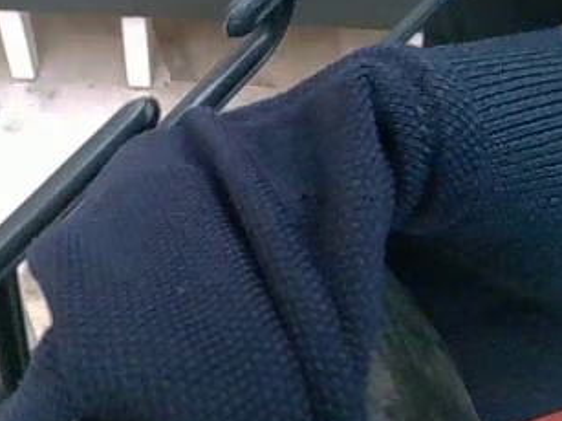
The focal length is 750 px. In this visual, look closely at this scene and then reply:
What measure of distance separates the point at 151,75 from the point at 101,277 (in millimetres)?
1065

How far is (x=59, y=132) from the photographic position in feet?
3.506

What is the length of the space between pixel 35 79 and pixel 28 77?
16 millimetres

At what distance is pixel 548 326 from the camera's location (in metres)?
0.088

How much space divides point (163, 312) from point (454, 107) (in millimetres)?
33

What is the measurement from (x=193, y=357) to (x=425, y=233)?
29 mm

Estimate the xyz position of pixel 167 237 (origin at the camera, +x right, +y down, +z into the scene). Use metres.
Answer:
(-0.010, 0.002, 0.064)

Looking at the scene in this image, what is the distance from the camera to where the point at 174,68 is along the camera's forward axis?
114.7 cm

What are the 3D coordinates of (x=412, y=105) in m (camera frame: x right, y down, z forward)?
(0.012, -0.010, 0.069)

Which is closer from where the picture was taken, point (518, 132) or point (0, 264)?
point (518, 132)

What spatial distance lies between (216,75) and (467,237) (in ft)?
0.174

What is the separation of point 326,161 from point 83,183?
49mm

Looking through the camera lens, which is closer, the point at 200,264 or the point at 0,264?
the point at 200,264

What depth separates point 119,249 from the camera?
0.063m

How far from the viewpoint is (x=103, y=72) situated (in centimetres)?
115.3

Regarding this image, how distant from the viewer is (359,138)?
6.8 centimetres

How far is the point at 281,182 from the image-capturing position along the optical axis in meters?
0.069

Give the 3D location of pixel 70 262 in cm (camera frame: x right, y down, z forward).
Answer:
(-1.8, 0.5, 6.4)

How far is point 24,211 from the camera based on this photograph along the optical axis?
101 mm

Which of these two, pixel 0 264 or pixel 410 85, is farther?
pixel 0 264

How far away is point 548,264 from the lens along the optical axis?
7.8 cm
